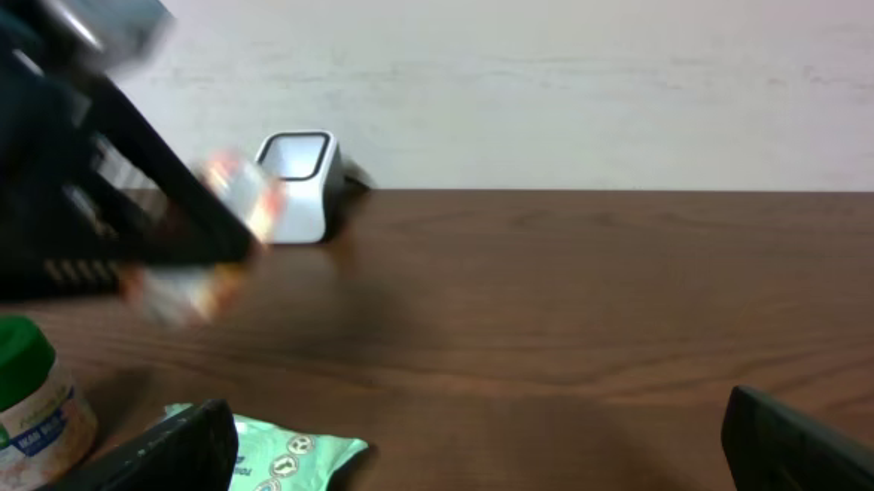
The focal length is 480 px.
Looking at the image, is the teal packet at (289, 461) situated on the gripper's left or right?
From what I can see, left.
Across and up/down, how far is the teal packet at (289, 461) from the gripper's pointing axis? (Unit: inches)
Go 3.8 in left and 5.1 in down.
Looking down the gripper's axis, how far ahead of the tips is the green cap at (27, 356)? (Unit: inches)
About 5.2 in, forward only.
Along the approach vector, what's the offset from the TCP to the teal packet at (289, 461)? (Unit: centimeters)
11.3 cm ahead.
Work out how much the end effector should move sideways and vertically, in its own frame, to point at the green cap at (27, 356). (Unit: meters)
Shift 0.233 m left and 0.079 m down.
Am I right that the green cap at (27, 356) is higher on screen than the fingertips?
Yes.
